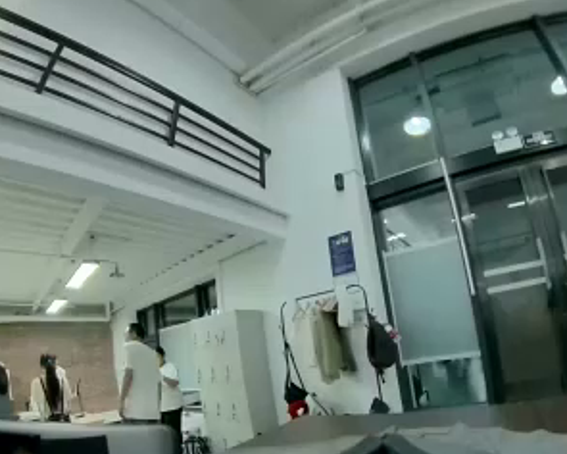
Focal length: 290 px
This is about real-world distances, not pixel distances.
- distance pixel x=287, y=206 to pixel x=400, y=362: 2.27 m
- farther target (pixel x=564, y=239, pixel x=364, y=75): pixel x=364, y=75
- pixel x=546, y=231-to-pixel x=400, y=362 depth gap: 0.66 m
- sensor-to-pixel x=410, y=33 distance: 3.21 m
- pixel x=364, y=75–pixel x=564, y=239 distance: 3.32 m
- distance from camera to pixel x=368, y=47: 3.55 m
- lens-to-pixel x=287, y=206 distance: 3.70 m
